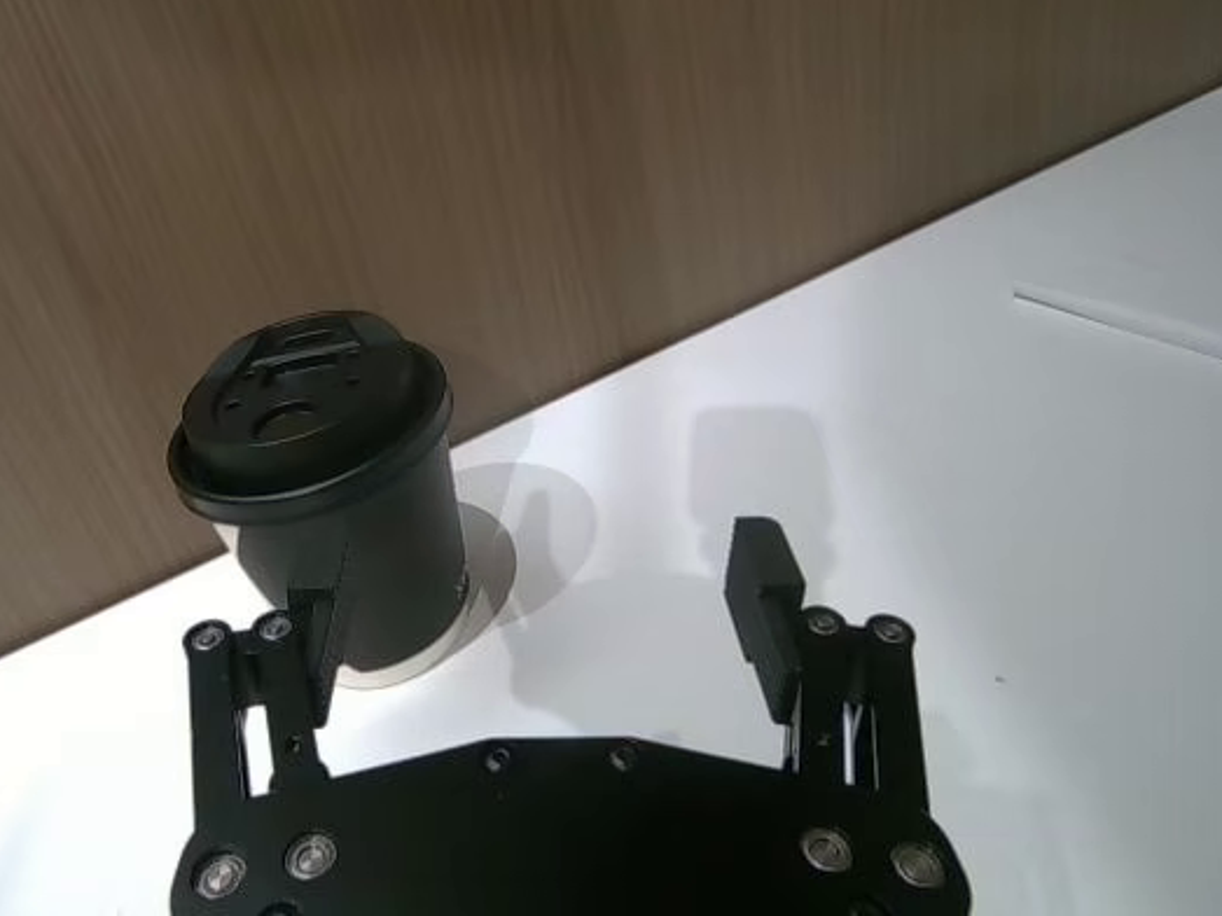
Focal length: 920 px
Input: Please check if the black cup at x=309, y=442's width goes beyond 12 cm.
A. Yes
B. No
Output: B.
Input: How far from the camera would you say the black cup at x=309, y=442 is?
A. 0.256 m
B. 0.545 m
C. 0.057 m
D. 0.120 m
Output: A.
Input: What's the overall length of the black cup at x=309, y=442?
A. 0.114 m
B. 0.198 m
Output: A.
